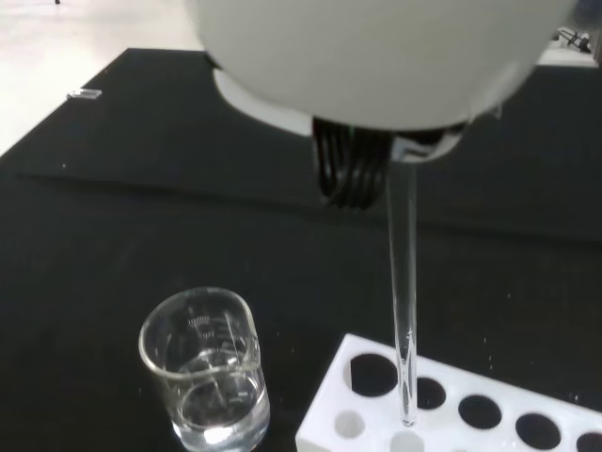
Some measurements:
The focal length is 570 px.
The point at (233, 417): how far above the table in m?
0.042 m
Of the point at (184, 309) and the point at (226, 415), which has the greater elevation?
the point at (184, 309)
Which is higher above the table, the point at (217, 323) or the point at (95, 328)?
the point at (217, 323)
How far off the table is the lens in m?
0.360 m
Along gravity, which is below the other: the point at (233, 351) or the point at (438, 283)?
the point at (438, 283)
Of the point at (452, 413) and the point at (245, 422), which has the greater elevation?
the point at (452, 413)
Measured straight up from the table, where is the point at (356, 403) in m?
0.089 m
